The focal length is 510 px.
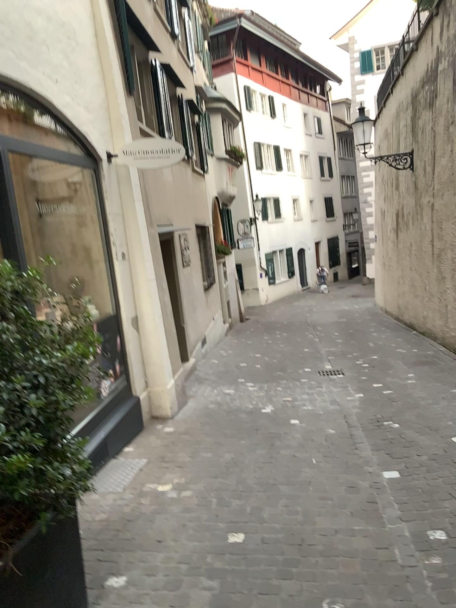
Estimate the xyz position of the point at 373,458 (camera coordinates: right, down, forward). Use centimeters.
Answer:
(109, 118, 384)

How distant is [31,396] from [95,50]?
160 inches

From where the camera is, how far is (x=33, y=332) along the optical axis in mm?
1921

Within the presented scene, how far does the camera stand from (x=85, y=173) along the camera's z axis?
4.66m

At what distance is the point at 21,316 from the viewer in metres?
1.93

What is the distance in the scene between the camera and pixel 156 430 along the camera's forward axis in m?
4.96

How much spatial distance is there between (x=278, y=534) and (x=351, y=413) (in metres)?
2.34

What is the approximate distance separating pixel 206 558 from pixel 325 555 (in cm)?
61

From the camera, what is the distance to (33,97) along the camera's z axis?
358 cm

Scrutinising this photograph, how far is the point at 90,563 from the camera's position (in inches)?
105

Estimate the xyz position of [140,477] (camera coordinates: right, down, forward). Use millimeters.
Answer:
(-657, 1296, 3750)

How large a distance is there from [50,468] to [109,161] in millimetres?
3647

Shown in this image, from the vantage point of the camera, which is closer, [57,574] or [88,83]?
[57,574]

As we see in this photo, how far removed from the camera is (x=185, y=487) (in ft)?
11.6

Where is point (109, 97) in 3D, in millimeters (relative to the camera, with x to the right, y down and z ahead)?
(-1169, -2002, 4953)

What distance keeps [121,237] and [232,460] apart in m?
2.39

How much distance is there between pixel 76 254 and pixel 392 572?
12.5 feet

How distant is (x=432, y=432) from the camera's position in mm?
4242

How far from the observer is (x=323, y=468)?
374 cm
